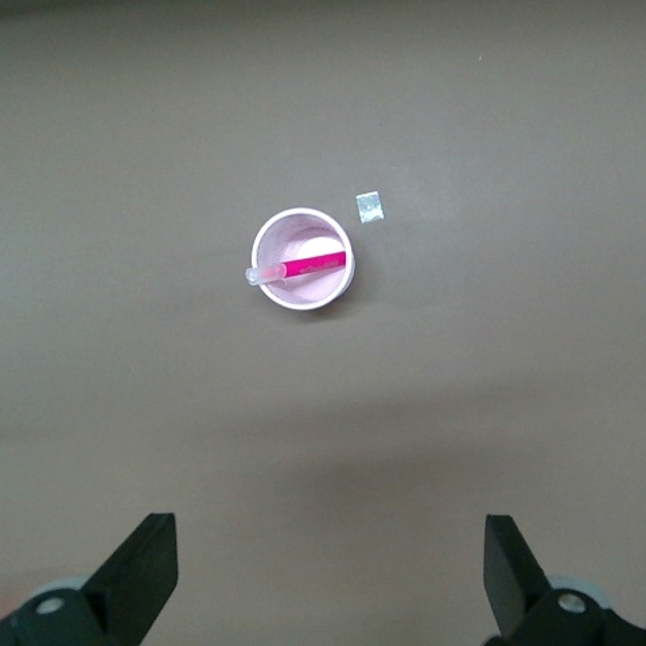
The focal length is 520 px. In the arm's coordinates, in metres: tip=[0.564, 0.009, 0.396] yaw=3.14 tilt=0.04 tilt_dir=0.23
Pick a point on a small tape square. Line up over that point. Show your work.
Small tape square: at (369, 209)
Going straight down, the gripper lands at: (372, 349)
Gap right in the image: about 0.000 m
Gap up in the image: about 0.150 m
Image right, in the arm's axes = (cos(yaw), sin(yaw)) = (cos(3.14), sin(3.14)) = (-1.000, 0.002)
Image up, in the arm's axes = (-sin(yaw), cos(yaw)) = (-0.002, -1.000)
Move = gap right * image right + gap up * image up = 0.000 * (-1.000, 0.002) + 0.150 * (-0.002, -1.000) = (0.000, -0.150) m
New position = tip + move = (0.564, 0.009) + (0.000, -0.150) = (0.564, -0.141) m
Length of the move = sqrt(0.000^2 + (-0.150)^2) = 0.150 m
Lined up before the move (within 0.02 m)? 0.150 >= 0.02, so no
